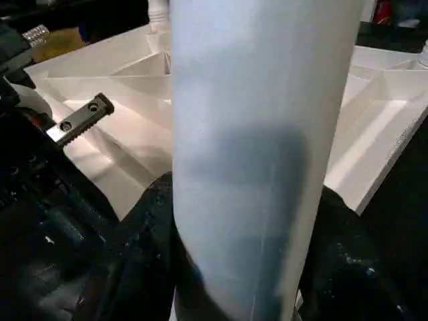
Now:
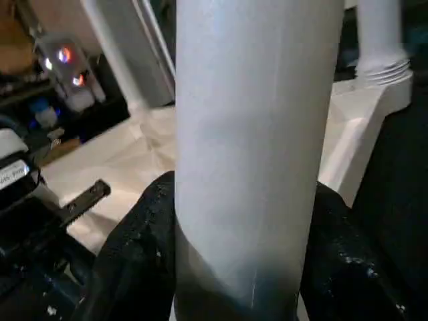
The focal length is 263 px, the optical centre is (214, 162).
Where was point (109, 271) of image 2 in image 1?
on the gripper
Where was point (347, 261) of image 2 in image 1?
on the gripper
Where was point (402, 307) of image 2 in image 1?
on the gripper
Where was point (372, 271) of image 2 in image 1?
on the gripper
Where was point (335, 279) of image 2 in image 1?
on the gripper
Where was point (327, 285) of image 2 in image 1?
on the gripper
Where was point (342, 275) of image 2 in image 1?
on the gripper
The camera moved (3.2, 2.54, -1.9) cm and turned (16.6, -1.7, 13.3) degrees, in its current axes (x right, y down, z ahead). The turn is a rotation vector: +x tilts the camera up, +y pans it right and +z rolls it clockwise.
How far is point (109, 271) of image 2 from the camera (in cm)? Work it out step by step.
In image 1: it moves with the camera, so can't triangulate
Depth ≈ 6.1 cm
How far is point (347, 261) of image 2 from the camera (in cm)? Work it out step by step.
In image 1: it moves with the camera, so can't triangulate
Depth ≈ 6.2 cm
